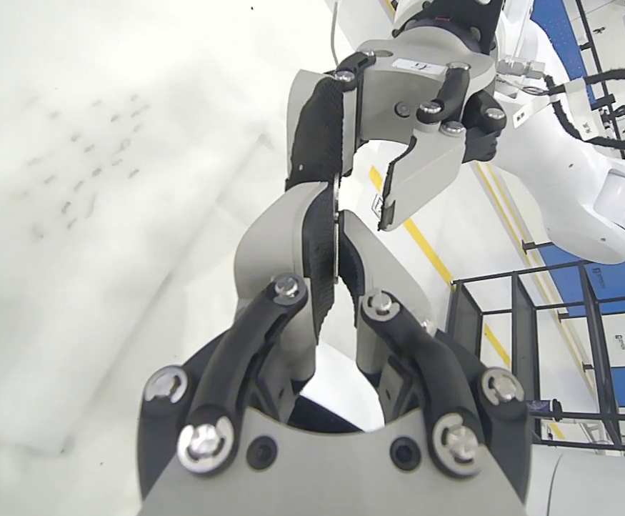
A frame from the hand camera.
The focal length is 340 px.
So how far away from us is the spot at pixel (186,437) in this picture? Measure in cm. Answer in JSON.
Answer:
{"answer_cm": 7}
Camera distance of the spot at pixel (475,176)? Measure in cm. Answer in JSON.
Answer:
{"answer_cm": 317}
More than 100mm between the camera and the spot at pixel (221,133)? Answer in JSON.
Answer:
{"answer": true}
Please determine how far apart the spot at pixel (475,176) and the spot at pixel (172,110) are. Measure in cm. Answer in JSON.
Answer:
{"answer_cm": 344}
